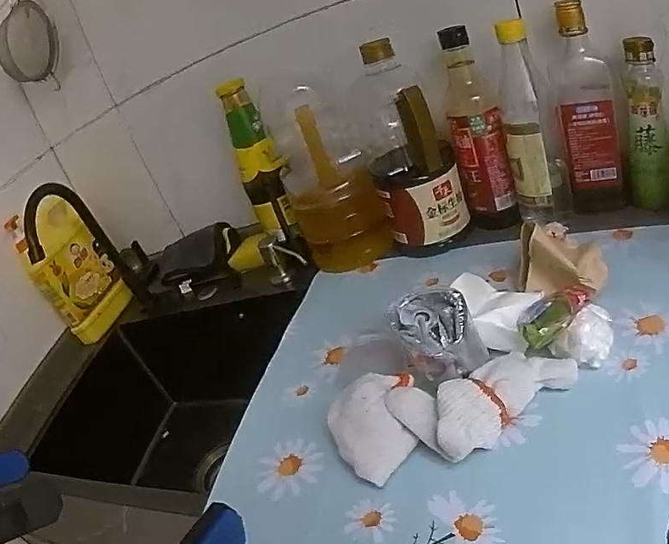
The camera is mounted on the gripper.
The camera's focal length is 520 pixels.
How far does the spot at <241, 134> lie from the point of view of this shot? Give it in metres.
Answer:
Around 0.66 metres.
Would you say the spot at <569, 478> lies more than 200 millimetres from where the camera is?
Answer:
Yes.
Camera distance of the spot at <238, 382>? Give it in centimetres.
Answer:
Around 82 centimetres.
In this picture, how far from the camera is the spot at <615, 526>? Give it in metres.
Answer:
Around 0.26 metres.
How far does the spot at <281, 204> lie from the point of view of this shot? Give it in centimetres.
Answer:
Around 69 centimetres.
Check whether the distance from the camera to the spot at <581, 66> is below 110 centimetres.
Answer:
Yes.
